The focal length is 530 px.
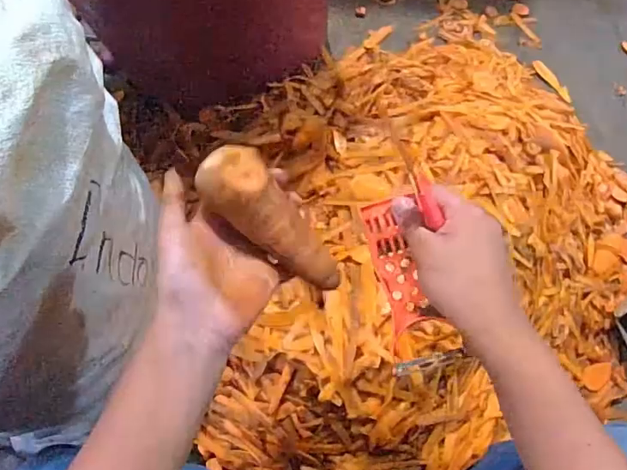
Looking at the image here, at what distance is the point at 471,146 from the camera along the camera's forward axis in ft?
2.223

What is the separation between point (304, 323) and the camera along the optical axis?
0.596 m

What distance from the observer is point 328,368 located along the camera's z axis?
562 mm

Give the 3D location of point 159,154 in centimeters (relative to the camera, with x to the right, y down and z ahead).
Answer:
(-26.6, -14.5, 88.2)

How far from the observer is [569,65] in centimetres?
97.0

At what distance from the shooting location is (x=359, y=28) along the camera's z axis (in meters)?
0.968

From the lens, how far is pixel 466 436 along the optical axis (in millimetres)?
622

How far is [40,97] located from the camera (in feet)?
1.069

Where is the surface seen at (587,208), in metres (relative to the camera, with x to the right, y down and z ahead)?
(0.440, -0.057, 0.780)

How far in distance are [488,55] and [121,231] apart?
0.701m

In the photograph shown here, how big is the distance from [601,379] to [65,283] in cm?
79.0

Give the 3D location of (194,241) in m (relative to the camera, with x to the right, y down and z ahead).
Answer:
(-0.075, 0.003, 0.328)

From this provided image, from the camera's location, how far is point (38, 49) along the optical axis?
0.320 m

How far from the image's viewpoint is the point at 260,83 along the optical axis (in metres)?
0.825
